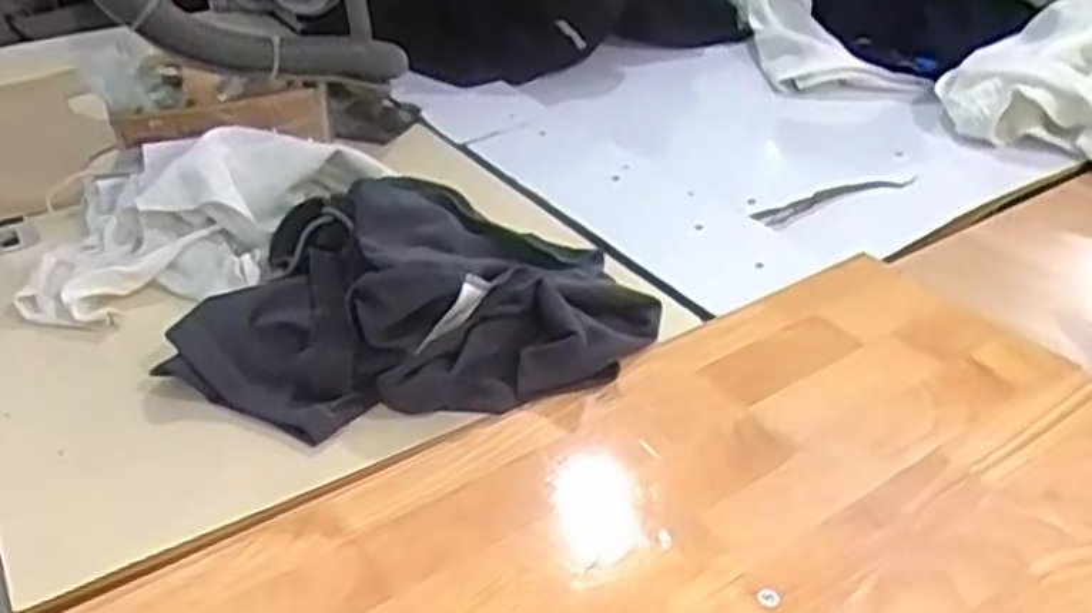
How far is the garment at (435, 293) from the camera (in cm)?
73.6
